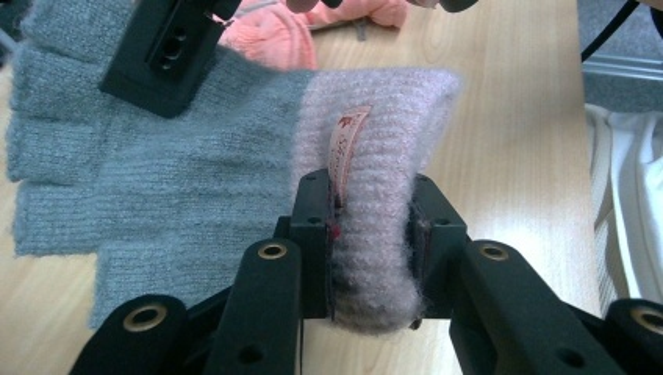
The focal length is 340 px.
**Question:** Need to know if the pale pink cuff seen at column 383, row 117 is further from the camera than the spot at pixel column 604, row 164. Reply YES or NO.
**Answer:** NO

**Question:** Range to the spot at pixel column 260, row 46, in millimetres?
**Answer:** 285

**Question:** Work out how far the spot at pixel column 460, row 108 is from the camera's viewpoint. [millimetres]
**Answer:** 283

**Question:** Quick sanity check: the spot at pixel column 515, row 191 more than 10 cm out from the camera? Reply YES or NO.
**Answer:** YES

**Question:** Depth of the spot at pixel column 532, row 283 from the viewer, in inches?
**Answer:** 2.4

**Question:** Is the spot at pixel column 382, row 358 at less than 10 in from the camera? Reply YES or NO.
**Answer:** YES

